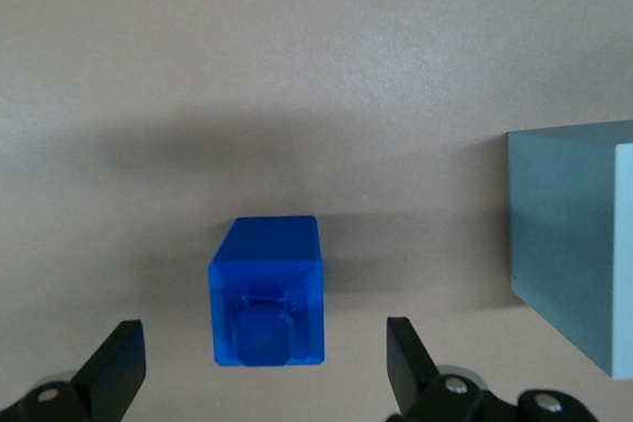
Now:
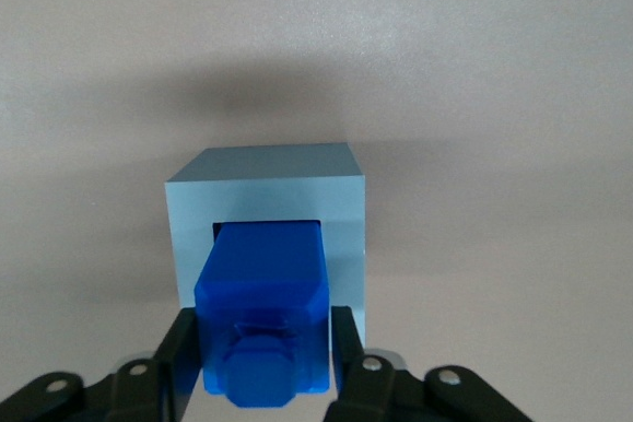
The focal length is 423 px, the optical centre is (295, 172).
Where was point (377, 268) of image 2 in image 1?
out of view
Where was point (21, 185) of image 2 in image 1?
[276, 181]
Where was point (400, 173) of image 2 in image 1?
out of view
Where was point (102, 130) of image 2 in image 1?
[383, 112]
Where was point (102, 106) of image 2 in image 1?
[387, 83]
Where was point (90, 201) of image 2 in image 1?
[359, 199]
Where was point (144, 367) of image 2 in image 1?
on the gripper
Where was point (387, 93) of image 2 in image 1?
out of view
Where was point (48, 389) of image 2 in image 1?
on the gripper
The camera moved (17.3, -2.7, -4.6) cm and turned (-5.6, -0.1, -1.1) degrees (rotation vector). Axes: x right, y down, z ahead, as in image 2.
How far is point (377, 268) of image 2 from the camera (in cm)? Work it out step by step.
Same point in image 1: out of view, so can't triangulate
Estimated depth ~ 28.7 cm
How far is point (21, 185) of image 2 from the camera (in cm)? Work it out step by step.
Same point in image 1: (276, 181)
Lens distortion: small
With the camera's turn undone = (276, 181) rotated by (5.6, 0.1, 1.1) degrees = (277, 139)
Disparity in x = 277 - 21 = 256 px
Pixels from centre = 277 - 295 = -18 px
Depth = (focal length * move right - pixels from centre * move ahead) / disparity = (423 * 17.3 - (-18) * (-4.6)) / 256 = (7317.9 - 82.8) / 256 = 7235.1 / 256 = 28.3 cm
